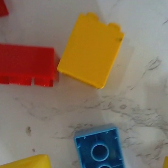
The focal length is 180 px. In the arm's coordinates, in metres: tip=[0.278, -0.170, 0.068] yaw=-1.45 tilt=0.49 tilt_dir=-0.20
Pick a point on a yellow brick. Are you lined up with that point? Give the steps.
Yellow brick: at (90, 50)
Going straight down, the gripper lands at: (99, 147)
Gap right in the image ~ -0.007 m
Gap up in the image ~ 0.065 m
Image right, in the arm's axes = (cos(yaw), sin(yaw)) = (cos(-1.45), sin(-1.45)) = (0.121, -0.993)
Image up, in the arm's axes = (-sin(yaw), cos(yaw)) = (0.993, 0.121)
Move = gap right * image right + gap up * image up = -0.007 * (0.121, -0.993) + 0.065 * (0.993, 0.121) = (0.064, 0.015) m
Goal = tip + move = (0.278, -0.170) + (0.064, 0.015) = (0.342, -0.155) m
Length of the move = sqrt(0.064**2 + 0.015**2) = 0.066 m
Lined up (within 0.02 m)? 0.066 >= 0.02, so no
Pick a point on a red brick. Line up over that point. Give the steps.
Red brick: at (13, 63)
Going straight down, the gripper lands at: (99, 147)
Gap right in the image ~ -0.054 m
Gap up in the image ~ 0.056 m
Image right, in the arm's axes = (cos(yaw), sin(yaw)) = (cos(-1.45), sin(-1.45)) = (0.121, -0.993)
Image up, in the arm's axes = (-sin(yaw), cos(yaw)) = (0.993, 0.121)
Move = gap right * image right + gap up * image up = -0.054 * (0.121, -0.993) + 0.056 * (0.993, 0.121) = (0.049, 0.060) m
Goal = tip + move = (0.278, -0.170) + (0.049, 0.060) = (0.327, -0.110) m
Length of the move = sqrt(0.049**2 + 0.060**2) = 0.077 m
Lined up already (within 0.02 m)? 0.077 >= 0.02, so no
